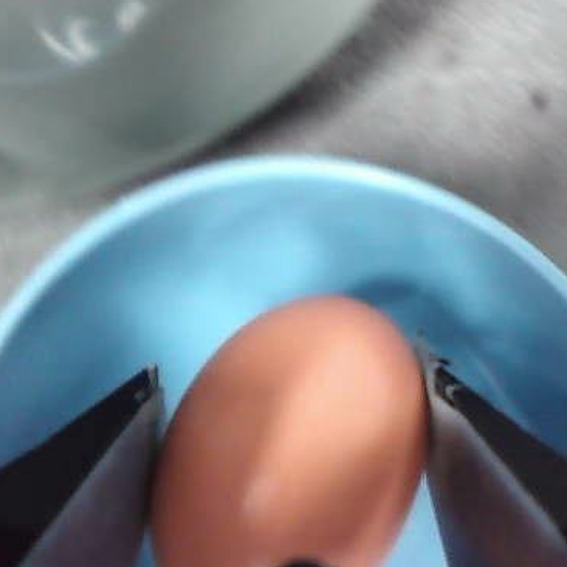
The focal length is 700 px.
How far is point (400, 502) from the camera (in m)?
0.108
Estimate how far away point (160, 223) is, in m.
0.130
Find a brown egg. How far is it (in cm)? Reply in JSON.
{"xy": [292, 459], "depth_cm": 10.1}
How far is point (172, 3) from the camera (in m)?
0.170
